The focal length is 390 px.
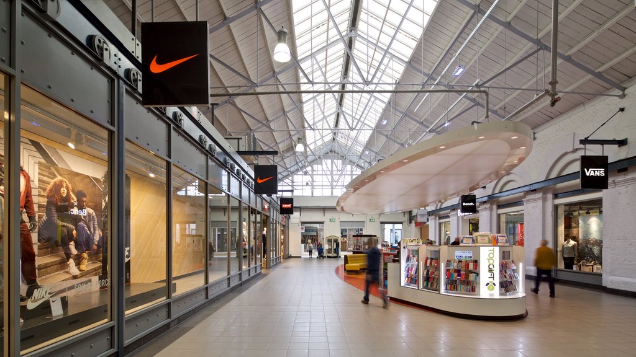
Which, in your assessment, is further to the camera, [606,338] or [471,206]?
[471,206]

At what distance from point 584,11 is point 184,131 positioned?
985 cm

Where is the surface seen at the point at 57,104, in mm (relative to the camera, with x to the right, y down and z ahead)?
(-2468, -703, 3689)

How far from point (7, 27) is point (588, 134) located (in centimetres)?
1395

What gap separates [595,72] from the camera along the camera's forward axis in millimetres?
10969

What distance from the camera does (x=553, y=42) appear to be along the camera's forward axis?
16.3 feet

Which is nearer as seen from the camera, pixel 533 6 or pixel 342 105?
pixel 533 6

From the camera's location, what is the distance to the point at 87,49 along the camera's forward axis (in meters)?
4.01

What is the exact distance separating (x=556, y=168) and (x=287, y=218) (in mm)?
20714

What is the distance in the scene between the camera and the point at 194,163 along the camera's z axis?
25.4 ft

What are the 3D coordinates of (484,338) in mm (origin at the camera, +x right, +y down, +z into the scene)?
(2553, 2467, 5984)

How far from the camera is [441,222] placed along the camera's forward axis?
89.9 ft

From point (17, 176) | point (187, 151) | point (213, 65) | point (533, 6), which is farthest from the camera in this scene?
point (213, 65)

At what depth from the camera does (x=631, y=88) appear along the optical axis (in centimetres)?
1048

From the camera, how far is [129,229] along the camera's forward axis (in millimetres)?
5301

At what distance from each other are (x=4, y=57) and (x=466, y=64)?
14042mm

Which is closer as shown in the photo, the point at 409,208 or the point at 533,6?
the point at 533,6

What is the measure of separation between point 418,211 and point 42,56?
88.2ft

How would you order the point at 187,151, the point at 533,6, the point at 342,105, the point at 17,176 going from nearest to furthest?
1. the point at 17,176
2. the point at 187,151
3. the point at 533,6
4. the point at 342,105

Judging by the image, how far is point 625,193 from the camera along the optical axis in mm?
10484

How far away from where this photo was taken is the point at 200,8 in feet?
32.7

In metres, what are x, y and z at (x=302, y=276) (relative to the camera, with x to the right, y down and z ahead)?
(-0.64, 3.97, 15.80)

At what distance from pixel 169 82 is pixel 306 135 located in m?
26.0
